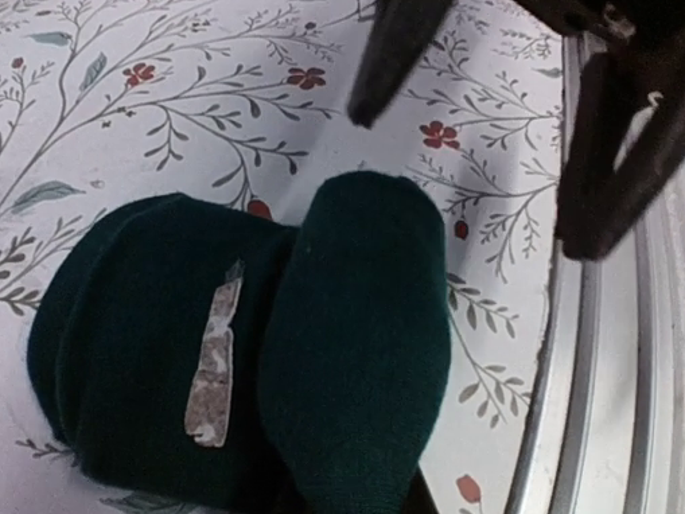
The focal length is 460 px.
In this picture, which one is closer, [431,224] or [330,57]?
[431,224]

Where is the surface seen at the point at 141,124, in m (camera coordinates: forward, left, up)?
(0.157, 0.076, 0.049)

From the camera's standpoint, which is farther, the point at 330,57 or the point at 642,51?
the point at 330,57

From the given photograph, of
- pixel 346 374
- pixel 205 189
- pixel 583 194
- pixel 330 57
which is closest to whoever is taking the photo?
pixel 346 374

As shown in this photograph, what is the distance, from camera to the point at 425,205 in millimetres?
107

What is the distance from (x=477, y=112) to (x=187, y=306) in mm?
158

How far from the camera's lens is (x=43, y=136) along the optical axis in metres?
0.145

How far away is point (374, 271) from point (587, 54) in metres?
0.293

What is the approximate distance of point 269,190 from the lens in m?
0.151

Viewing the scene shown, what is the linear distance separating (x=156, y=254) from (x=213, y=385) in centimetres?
3.8

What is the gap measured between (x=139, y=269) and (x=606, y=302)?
0.158 meters

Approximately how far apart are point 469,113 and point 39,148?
18.2 centimetres

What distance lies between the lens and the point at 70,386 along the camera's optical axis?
9.2 cm

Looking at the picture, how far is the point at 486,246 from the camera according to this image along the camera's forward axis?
0.511 feet

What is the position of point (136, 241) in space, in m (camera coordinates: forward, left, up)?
(0.115, 0.055, 0.004)

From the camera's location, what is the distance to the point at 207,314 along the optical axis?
4.36 inches

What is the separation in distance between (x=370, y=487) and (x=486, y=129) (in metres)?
0.169

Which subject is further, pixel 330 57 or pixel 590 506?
pixel 330 57

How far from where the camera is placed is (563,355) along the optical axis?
138mm

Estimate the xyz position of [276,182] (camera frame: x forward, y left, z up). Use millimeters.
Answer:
(154, 22, 25)

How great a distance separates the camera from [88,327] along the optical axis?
10.0 centimetres

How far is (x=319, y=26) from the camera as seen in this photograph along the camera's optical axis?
217mm

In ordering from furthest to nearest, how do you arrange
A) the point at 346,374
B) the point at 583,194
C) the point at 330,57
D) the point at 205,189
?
the point at 330,57
the point at 205,189
the point at 583,194
the point at 346,374
